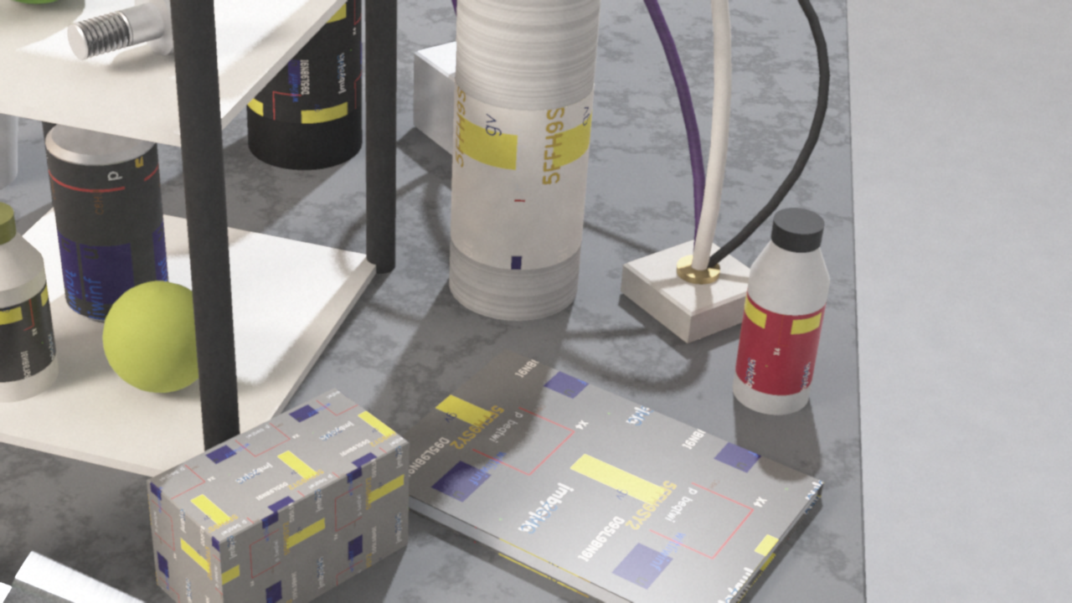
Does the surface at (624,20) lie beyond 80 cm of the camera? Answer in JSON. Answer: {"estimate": true}
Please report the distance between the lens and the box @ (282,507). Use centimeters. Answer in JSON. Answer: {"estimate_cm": 80.5}
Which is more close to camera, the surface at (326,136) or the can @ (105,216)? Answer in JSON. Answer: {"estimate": "can @ (105,216)"}
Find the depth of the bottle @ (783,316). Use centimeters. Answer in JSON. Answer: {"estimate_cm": 96.8}
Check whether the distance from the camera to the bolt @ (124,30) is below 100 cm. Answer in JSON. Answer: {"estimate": true}
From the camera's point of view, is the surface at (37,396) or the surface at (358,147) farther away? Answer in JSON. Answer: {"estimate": "surface at (358,147)"}
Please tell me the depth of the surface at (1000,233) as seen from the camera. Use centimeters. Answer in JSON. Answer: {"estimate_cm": 300.9}
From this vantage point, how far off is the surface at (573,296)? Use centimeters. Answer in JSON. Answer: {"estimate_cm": 110.0}
